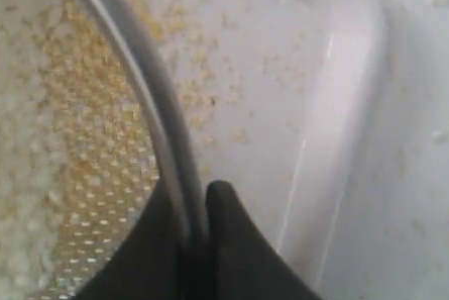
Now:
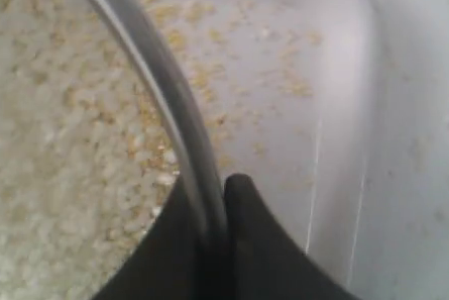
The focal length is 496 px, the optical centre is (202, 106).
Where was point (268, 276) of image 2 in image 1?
on the gripper
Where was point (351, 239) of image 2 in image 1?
[326, 236]
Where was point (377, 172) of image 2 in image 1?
[359, 172]
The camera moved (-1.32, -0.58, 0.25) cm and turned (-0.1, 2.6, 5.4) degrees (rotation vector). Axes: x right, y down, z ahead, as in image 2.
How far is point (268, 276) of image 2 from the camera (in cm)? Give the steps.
Match in image 1: it moves with the camera, so can't triangulate
Depth ≈ 7.5 cm
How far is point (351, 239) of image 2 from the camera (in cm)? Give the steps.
Match in image 1: (326, 236)
Lens distortion: small
Corrected for the turn = (326, 236) rotated by (0.1, -2.6, -5.4) degrees = (314, 223)
Disparity in x = 314 - 351 = -37 px
Pixels from centre = 314 - 202 = 112 px
Depth = (focal length · move right - pixels from centre · move ahead) / disparity = (496 · (-1.32) - 112 · 0.25) / (-37) = (-654.72 - 28) / (-37) = -682.72 / (-37) = 18.5 cm
